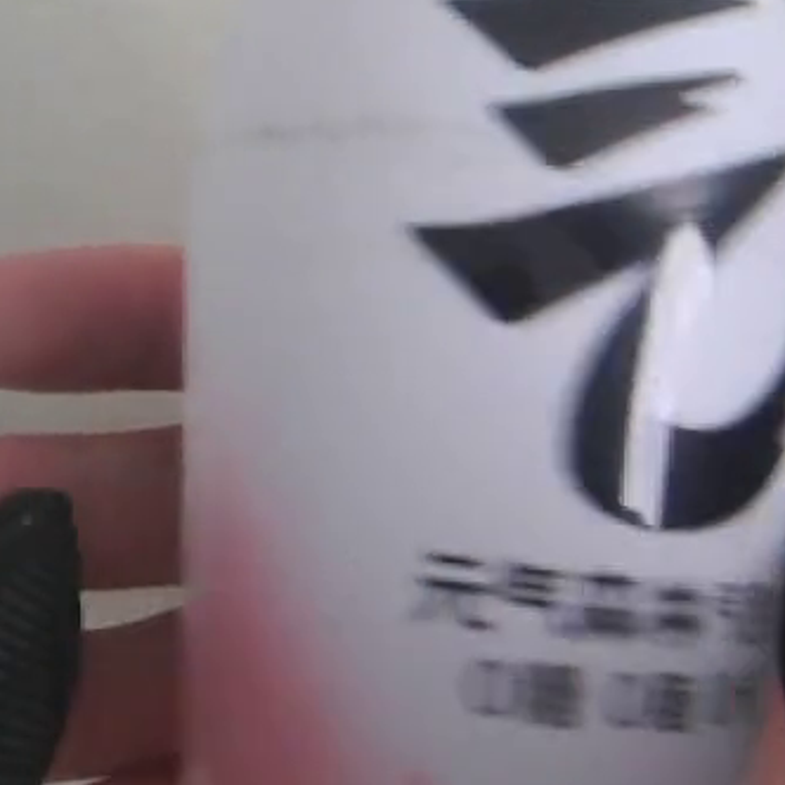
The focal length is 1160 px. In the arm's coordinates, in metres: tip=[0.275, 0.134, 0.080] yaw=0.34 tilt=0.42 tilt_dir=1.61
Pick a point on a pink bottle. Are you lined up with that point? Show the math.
Pink bottle: pixel (507, 325)
Where the gripper would land: (444, 579)
Gap right in the image ≈ -0.001 m
Gap up in the image ≈ 0.027 m
Image right, in the arm's axes = (cos(yaw), sin(yaw)) = (cos(0.34), sin(0.34)) = (0.943, 0.333)
Image up, in the arm's axes = (-sin(yaw), cos(yaw)) = (-0.333, 0.943)
Move = gap right * image right + gap up * image up = -0.001 * (0.943, 0.333) + 0.027 * (-0.333, 0.943) = (-0.010, 0.025) m
Target = tip + move = (0.275, 0.134) + (-0.010, 0.025) = (0.265, 0.159) m
Length of the move = sqrt((-0.010)^2 + 0.025^2) = 0.027 m
Lined up (within 0.02 m)? 0.027 >= 0.02, so no
